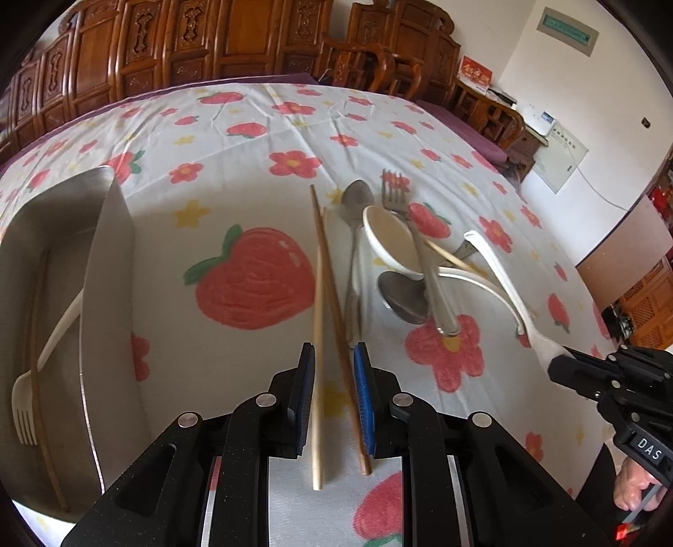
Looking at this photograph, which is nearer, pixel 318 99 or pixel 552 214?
pixel 318 99

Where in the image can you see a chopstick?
(33,351)

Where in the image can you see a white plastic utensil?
(501,278)

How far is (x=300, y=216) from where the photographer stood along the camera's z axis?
0.195 m

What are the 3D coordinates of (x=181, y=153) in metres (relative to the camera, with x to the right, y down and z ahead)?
(-0.165, -0.142, 0.213)

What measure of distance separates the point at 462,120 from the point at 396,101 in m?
0.918

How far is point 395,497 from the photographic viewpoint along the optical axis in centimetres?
10.2

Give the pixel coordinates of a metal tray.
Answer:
[104, 253]

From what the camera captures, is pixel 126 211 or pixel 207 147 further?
pixel 207 147

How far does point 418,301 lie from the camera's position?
0.160 metres

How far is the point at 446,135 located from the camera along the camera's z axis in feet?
1.422

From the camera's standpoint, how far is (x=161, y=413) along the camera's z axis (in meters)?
0.099

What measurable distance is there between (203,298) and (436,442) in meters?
0.139

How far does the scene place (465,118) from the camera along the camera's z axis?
1.064 meters

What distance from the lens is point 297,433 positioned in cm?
6.8

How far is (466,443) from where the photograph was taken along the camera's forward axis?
6.0cm

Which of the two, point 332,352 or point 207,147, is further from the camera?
point 207,147

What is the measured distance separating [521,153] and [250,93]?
60.66 inches

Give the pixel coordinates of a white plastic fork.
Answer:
[25,404]

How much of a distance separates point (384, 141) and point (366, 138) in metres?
0.028

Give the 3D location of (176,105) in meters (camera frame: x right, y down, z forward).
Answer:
(-0.264, -0.299, 0.287)
